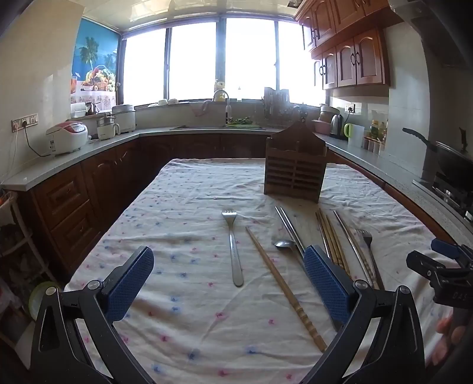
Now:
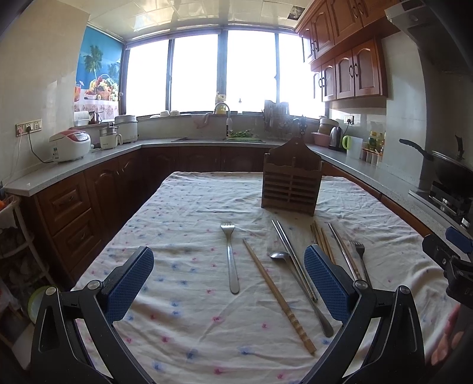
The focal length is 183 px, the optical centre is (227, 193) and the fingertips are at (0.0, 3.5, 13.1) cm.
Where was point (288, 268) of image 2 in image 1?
[294, 257]
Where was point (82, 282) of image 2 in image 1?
[78, 278]
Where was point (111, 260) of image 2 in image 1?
[107, 253]
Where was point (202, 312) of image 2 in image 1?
[204, 308]
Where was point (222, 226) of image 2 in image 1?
[224, 213]
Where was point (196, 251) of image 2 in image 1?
[196, 241]
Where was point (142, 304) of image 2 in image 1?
[139, 299]
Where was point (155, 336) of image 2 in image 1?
[154, 334]
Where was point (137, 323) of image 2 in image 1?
[134, 320]
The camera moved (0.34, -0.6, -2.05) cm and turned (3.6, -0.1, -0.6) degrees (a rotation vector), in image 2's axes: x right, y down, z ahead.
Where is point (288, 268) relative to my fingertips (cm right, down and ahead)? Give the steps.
In image 1: (294, 257)
Lens distortion: too large to triangulate
Depth by eye ~ 26.3 cm
Right of the camera ~ 9.6 cm
Down from the camera ~ 11.9 cm
Offset = (right, down, depth) - fingertips = (9.6, 11.9, 26.3) - (0.0, 3.5, 13.1) = (9.6, 8.4, 13.2) cm
Would closing now pinch that exact spot? no
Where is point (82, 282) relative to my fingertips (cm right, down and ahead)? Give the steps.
In image 1: (78, 278)
Lens distortion: too large to triangulate
Depth by eye ~ 19.3 cm
Right of the camera ~ -22.9 cm
Down from the camera ~ 14.0 cm
Offset = (right, down, depth) - fingertips = (-22.9, 14.0, 19.3) - (0.0, 3.5, 13.1) = (-22.9, 10.5, 6.2) cm
Would closing now pinch that exact spot? no
